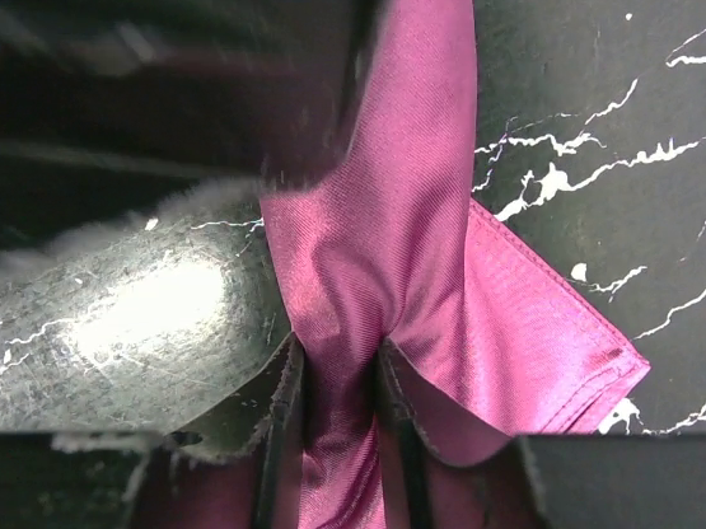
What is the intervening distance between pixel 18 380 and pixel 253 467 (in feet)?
0.391

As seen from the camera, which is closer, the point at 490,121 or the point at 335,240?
the point at 335,240

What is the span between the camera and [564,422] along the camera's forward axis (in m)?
0.169

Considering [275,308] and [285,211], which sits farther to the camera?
[275,308]

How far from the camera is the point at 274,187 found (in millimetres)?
85

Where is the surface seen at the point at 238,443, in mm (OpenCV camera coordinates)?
(-17, 26, 72)

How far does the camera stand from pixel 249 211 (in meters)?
0.143

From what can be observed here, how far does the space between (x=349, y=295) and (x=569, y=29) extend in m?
0.101

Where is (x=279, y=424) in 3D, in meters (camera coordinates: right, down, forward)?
(-0.013, 0.028, 0.085)

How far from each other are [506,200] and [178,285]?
0.334ft

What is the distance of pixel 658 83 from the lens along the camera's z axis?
0.500 feet

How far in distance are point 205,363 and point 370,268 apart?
2.51 inches

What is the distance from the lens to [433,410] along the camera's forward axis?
0.089 metres

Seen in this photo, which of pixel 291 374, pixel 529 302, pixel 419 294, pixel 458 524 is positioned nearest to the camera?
pixel 458 524

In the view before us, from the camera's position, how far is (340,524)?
14.3 cm

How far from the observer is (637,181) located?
0.519 ft

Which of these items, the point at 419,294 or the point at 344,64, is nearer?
the point at 344,64

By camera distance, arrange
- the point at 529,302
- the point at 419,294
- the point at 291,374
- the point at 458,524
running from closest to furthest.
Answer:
the point at 458,524 < the point at 291,374 < the point at 419,294 < the point at 529,302

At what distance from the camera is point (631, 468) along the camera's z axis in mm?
32

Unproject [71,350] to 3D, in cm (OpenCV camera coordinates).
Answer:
(-8.3, 2.5, 14.4)

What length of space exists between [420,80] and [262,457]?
86 millimetres

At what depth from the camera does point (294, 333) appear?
0.141 metres

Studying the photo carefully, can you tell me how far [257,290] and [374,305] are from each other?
0.041 m
